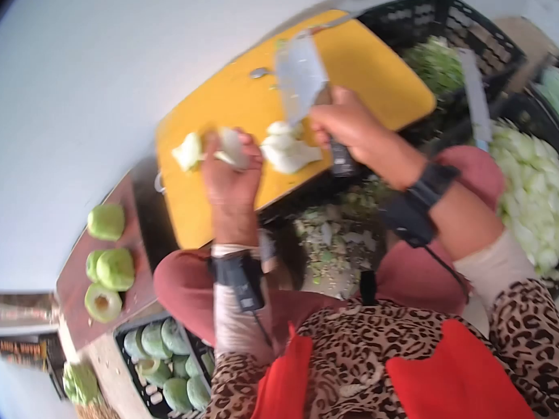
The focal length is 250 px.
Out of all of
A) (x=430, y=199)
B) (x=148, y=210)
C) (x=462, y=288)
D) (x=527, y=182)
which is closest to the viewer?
(x=430, y=199)

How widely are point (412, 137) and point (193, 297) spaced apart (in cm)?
59.9

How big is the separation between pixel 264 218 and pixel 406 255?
1.430 feet

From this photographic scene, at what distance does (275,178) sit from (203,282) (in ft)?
0.706

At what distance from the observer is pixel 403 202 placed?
0.234 metres

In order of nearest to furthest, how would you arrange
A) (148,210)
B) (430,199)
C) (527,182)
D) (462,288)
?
(430,199) < (462,288) < (527,182) < (148,210)

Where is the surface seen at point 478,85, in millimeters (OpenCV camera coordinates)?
(419, -288, 365)

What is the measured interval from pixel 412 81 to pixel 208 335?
1.831ft

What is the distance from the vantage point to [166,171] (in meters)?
0.568

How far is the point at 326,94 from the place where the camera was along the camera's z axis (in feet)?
0.987

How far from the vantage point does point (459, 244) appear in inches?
8.98

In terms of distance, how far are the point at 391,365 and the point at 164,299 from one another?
33.8cm

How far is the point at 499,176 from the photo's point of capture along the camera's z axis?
0.232 meters

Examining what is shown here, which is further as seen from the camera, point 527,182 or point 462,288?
point 527,182

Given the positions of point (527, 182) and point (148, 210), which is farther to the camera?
point (148, 210)

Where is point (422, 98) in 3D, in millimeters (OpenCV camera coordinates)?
(241, -203, 353)

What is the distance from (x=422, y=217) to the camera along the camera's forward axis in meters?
0.232

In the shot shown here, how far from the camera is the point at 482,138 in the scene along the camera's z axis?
0.365 m

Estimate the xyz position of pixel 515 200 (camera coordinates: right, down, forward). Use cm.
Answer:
(48.6, -2.8, 34.2)

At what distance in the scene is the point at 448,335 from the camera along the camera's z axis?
0.175 metres

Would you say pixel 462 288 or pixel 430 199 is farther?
pixel 462 288

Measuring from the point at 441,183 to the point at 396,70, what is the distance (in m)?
0.285

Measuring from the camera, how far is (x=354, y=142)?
255mm
